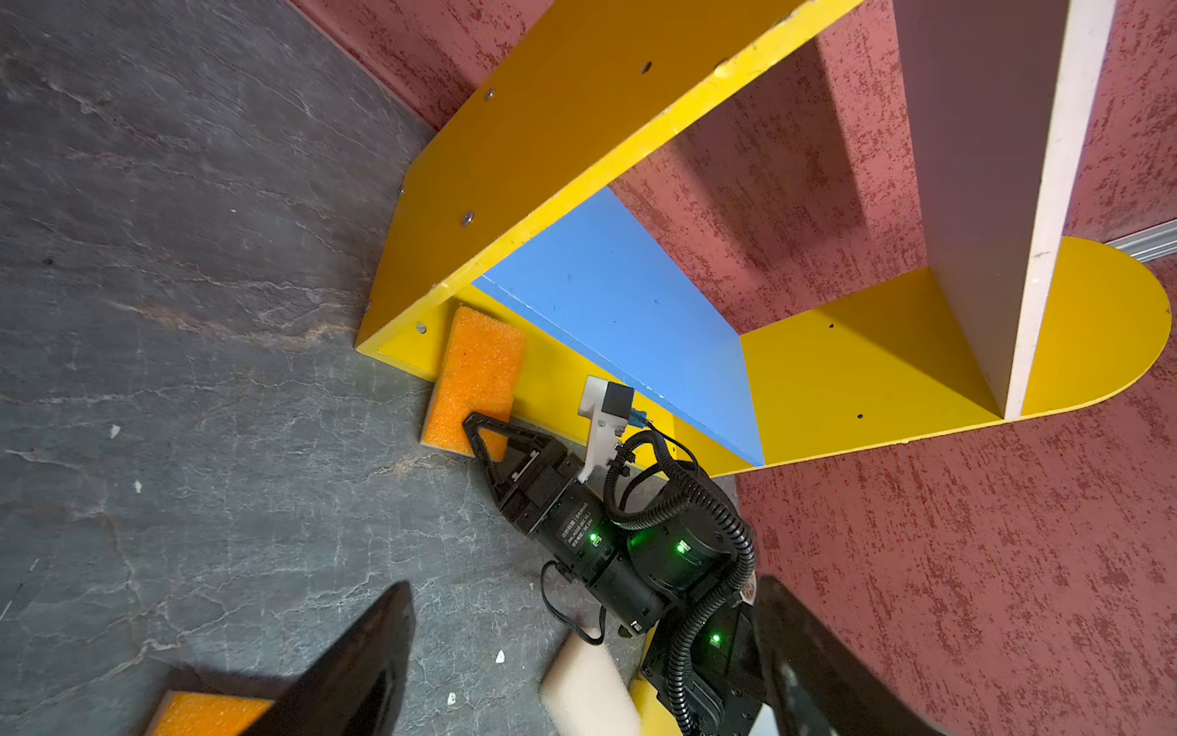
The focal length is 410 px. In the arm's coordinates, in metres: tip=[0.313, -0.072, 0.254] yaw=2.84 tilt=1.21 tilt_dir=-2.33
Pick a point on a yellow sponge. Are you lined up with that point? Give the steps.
Yellow sponge: pixel (206, 711)
Going straight down, the gripper lands at: (238, 621)
Error right in the image ≈ -0.006 m
Error up in the image ≈ -0.035 m
Image right, in the arm's axes = (cos(yaw), sin(yaw)) = (cos(2.84), sin(2.84)) = (-0.955, 0.297)
Image up, in the arm's axes = (-sin(yaw), cos(yaw)) = (-0.297, -0.955)
Move = error right × image right + error up × image up = -0.006 × (-0.955, 0.297) + (-0.035) × (-0.297, -0.955) = (0.016, 0.032) m
Goal = tip + move = (0.313, -0.072) + (0.016, 0.032) = (0.329, -0.040) m
Length of the move = √(0.016² + 0.032²) = 0.036 m
Lined up (within 0.02 m)? 0.036 ≥ 0.02, so no
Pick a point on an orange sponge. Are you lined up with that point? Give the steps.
Orange sponge: pixel (484, 351)
Going straight down, the gripper lands at: (238, 621)
Error right in the image ≈ 0.108 m
Error up in the image ≈ 0.201 m
Image right, in the arm's axes = (cos(yaw), sin(yaw)) = (cos(2.84), sin(2.84)) = (-0.955, 0.297)
Image up, in the arm's axes = (-sin(yaw), cos(yaw)) = (-0.297, -0.955)
Move = error right × image right + error up × image up = 0.108 × (-0.955, 0.297) + 0.201 × (-0.297, -0.955) = (-0.163, -0.160) m
Goal = tip + move = (0.313, -0.072) + (-0.163, -0.160) = (0.150, -0.232) m
Length of the move = √((-0.163)² + (-0.160)²) = 0.228 m
Lined up (within 0.02 m)? 0.228 ≥ 0.02, so no
